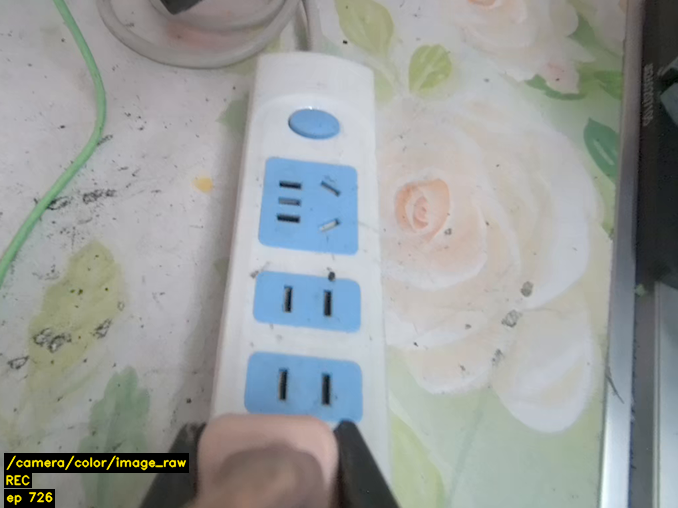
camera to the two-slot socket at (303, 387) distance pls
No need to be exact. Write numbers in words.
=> one hundred thirty millimetres
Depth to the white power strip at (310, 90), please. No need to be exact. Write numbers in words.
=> one hundred seventy-nine millimetres
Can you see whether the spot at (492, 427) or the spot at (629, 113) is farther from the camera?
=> the spot at (629, 113)
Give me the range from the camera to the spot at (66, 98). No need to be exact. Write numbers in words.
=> one hundred eighty-four millimetres
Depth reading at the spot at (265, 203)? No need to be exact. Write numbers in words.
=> one hundred fifty-two millimetres
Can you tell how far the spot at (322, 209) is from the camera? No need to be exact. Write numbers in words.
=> one hundred fifty-six millimetres
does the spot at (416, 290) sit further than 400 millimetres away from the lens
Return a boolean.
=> false
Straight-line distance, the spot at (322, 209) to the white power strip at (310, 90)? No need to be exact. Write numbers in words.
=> fifty-four millimetres
